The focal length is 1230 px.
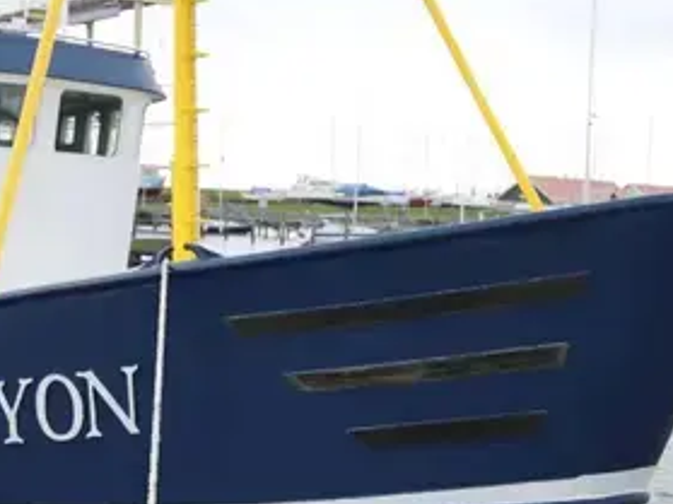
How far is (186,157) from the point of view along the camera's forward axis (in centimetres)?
624

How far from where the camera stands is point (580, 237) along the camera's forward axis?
4.68 meters

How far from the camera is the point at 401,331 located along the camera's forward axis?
4.82 metres

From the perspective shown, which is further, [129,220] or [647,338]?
[129,220]

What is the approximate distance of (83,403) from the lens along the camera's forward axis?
5307mm

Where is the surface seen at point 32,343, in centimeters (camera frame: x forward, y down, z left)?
(538, 41, 135)

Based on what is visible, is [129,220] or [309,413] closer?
[309,413]

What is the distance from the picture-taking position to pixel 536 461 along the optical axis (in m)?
4.87

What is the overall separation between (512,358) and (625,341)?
1.35 feet

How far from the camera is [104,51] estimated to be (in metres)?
8.53

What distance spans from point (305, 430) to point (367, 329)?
1.66 feet

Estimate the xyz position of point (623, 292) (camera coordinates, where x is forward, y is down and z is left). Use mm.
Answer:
(4740, 156, -1045)

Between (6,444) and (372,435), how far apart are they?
71.1 inches

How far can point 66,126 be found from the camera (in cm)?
850

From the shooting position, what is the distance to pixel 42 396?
5.42 metres

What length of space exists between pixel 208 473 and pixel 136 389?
0.47 m

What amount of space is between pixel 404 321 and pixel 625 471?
1.03 metres

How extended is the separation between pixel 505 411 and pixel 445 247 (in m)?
0.68

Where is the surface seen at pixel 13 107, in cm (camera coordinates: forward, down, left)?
(818, -98, 217)

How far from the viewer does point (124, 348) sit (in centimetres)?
516
